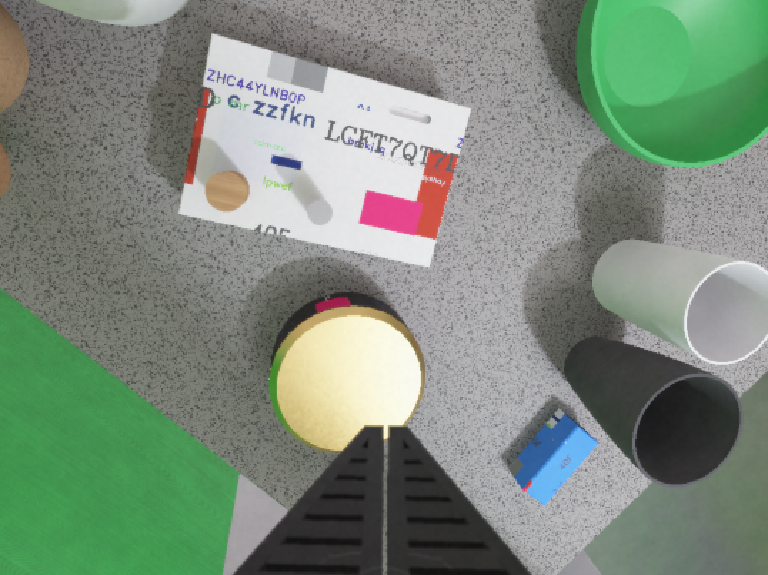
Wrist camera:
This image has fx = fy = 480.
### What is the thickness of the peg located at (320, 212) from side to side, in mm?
11

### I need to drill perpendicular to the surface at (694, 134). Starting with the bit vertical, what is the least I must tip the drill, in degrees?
44

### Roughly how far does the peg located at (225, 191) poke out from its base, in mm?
18

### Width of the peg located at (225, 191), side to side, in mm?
18

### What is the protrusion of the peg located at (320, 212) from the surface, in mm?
25

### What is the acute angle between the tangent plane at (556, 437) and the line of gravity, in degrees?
1

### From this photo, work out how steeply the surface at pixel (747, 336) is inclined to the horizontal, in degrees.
90

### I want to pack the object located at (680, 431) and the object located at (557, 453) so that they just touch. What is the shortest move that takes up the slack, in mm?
12

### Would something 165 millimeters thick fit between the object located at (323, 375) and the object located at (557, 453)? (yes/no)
no

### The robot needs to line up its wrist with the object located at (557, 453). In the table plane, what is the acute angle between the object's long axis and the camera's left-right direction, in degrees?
50

